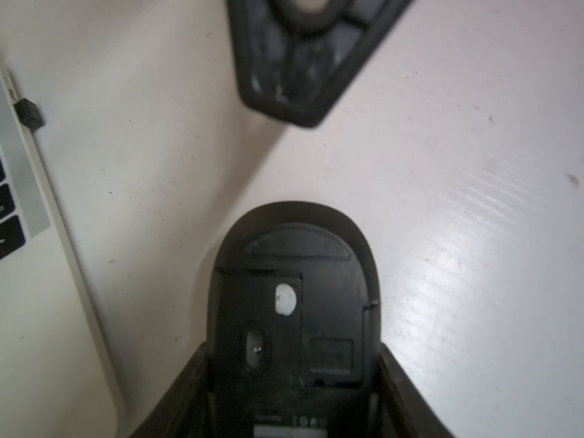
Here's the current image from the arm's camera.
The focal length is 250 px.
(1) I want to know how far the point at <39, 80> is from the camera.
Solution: 16.2 cm
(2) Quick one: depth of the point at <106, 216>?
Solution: 13.1 cm
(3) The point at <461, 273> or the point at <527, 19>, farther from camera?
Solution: the point at <527, 19>
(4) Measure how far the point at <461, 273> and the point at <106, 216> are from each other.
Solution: 17.4 cm
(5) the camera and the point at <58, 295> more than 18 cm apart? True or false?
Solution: false
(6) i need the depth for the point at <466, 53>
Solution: 12.8 cm
